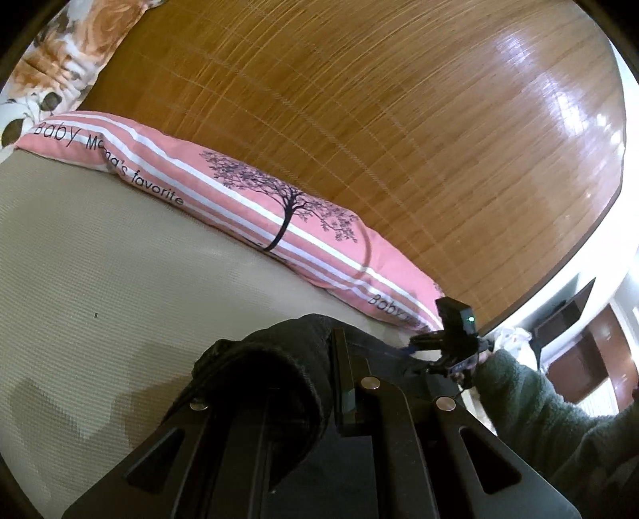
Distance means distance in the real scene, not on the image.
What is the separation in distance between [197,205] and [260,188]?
0.266ft

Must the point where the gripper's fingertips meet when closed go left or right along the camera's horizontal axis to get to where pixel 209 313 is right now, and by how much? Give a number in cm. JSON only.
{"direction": "left", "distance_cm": 10.9}

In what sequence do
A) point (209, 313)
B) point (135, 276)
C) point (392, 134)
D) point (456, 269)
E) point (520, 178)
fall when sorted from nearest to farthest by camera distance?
point (135, 276) → point (209, 313) → point (392, 134) → point (520, 178) → point (456, 269)

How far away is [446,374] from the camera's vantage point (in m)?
0.33

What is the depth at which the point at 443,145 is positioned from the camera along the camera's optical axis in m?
0.41

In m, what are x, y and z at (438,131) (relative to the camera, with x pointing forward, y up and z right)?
(0.385, 0.272, 0.231)

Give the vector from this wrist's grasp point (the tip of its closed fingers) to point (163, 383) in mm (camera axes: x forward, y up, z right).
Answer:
(20, -55, -125)

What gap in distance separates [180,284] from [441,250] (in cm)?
61.8

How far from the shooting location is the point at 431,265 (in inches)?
25.68

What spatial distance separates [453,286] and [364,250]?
522 millimetres

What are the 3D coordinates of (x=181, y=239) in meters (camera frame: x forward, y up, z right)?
(0.241, 0.034, -0.155)

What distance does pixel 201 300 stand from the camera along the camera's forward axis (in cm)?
22.2

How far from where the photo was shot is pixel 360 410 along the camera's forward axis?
70 millimetres

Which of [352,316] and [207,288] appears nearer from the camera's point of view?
[207,288]

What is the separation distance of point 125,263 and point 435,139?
52.9cm

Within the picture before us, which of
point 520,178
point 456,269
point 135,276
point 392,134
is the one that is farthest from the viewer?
point 456,269

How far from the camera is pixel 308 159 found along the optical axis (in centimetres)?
41.9

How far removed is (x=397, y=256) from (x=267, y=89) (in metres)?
0.38

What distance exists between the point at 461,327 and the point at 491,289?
55.5cm

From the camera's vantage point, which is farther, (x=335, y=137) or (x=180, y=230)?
(x=335, y=137)

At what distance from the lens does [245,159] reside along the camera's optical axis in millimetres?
401

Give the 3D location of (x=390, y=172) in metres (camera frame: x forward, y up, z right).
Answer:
(0.451, 0.196, 0.140)

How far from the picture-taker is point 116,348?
0.442 feet

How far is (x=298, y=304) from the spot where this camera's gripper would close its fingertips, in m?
0.20

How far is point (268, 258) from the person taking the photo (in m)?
0.33

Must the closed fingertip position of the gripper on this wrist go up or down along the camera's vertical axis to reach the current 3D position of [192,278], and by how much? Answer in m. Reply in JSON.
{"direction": "up", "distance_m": 0.027}
